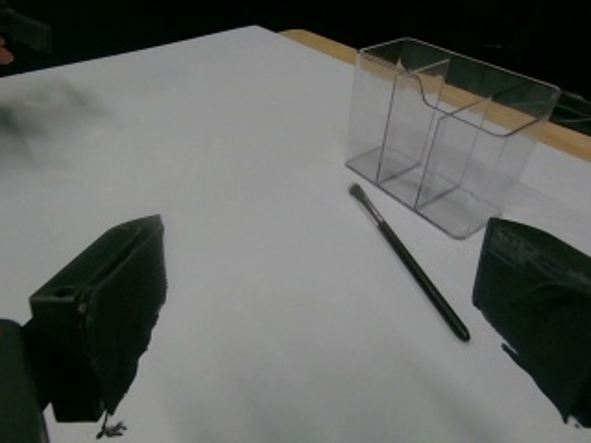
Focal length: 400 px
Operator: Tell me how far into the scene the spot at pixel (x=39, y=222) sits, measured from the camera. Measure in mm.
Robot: ~297 millimetres.
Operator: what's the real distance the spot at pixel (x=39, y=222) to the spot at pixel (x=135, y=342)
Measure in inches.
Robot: ~10.9 inches.
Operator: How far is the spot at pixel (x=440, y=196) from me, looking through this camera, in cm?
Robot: ~29.3 centimetres.
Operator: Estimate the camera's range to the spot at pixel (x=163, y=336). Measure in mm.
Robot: ~228 millimetres.
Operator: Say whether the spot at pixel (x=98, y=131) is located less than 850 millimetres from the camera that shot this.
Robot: Yes.
